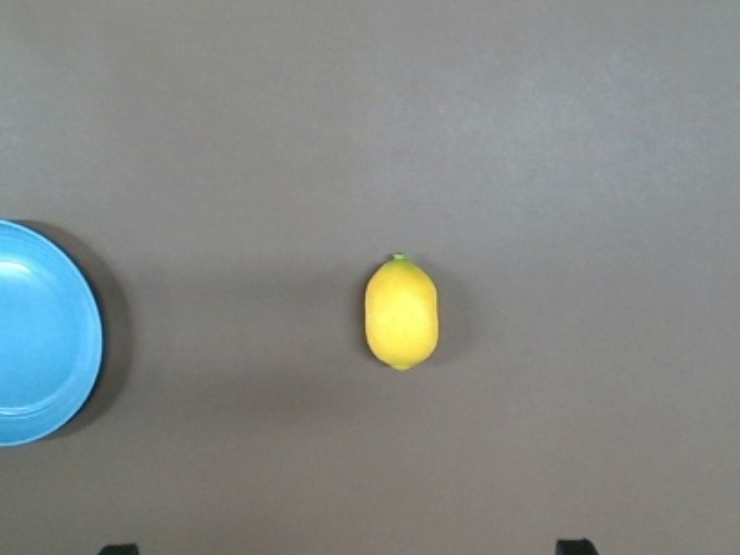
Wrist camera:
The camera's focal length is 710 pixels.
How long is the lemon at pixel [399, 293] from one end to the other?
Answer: 0.094 m
